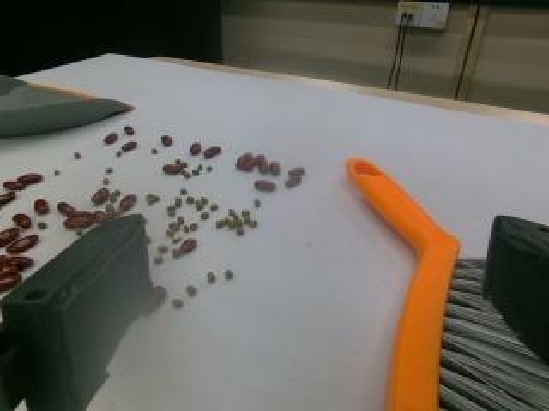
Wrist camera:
nearer of pixel column 501, row 101 and the bristles seen at column 474, row 360: The bristles seen at column 474, row 360
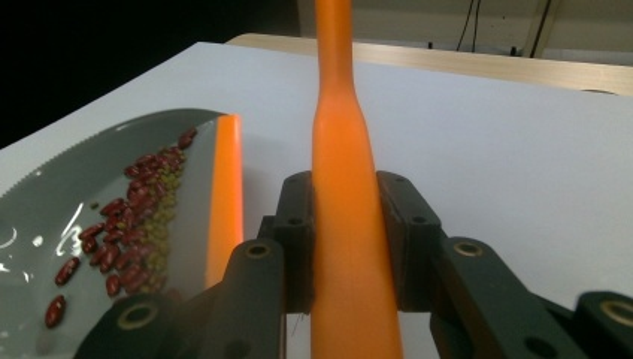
nearer of pixel column 508, row 26 and the brush seen at column 344, row 225: The brush seen at column 344, row 225
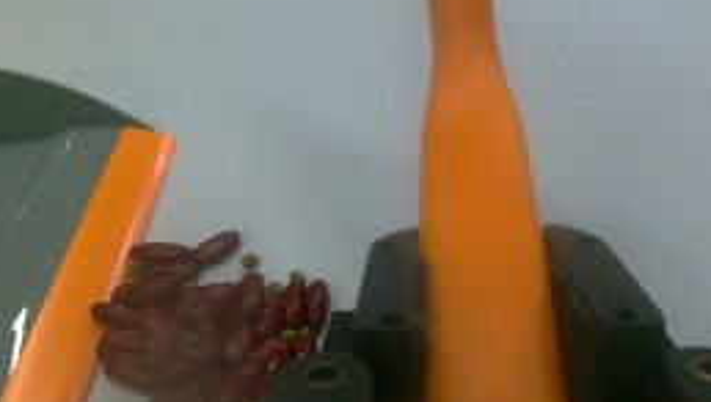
nearer of the lip seen at column 53, row 367 and the orange brush handle seen at column 480, row 326: The orange brush handle
